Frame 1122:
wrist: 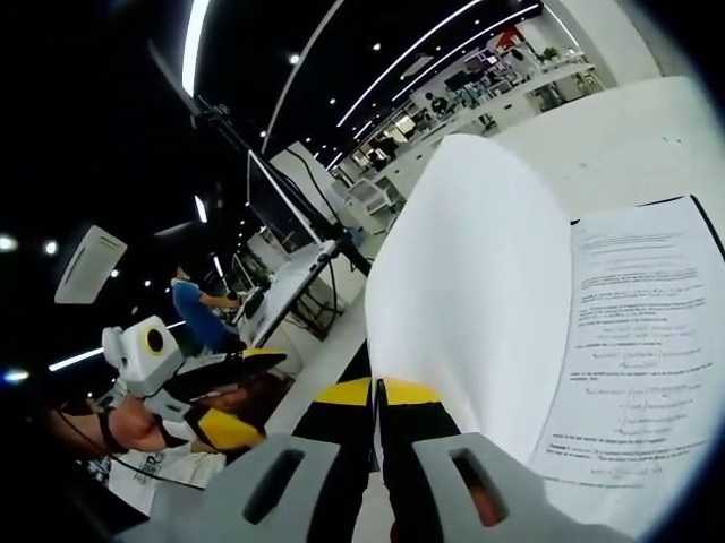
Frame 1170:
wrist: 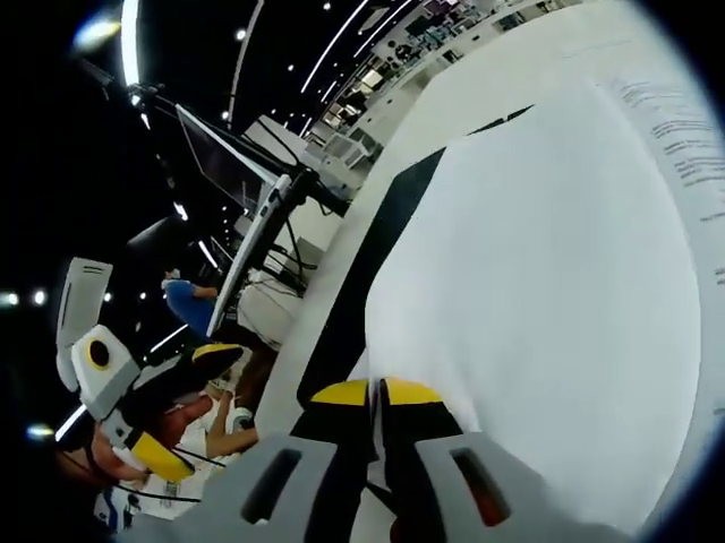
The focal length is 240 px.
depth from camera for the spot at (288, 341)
Judging by eye, the spot at (288, 341) is 34.8 centimetres from the camera.
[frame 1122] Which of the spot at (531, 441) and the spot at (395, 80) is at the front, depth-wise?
For the spot at (531, 441) versus the spot at (395, 80), closer to the camera is the spot at (531, 441).
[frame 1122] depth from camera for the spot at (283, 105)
From where the picture was taken, the spot at (283, 105) is about 288.2 centimetres away.
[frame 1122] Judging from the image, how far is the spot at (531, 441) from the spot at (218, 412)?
The spot at (531, 441) and the spot at (218, 412) sit about 22.2 centimetres from each other.
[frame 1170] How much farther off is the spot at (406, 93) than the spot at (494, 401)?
With the spot at (494, 401) set to zero depth, the spot at (406, 93) sits at 177.4 centimetres.
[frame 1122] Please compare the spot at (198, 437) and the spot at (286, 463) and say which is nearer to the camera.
In the depth comparison of the spot at (198, 437) and the spot at (286, 463), the closer one is the spot at (286, 463).
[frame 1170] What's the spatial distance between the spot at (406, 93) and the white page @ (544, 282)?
From the spot at (406, 93) to the white page @ (544, 282) it is 256.0 centimetres.
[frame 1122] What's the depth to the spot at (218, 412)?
Along the camera's viewing axis, the spot at (218, 412) is 13.0 centimetres out.
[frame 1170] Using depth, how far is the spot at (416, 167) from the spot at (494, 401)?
Taking depth into account, the spot at (416, 167) and the spot at (494, 401) are 28.1 centimetres apart.
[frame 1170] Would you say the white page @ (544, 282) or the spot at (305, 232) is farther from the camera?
Of the white page @ (544, 282) and the spot at (305, 232), the one with the larger depth is the spot at (305, 232).
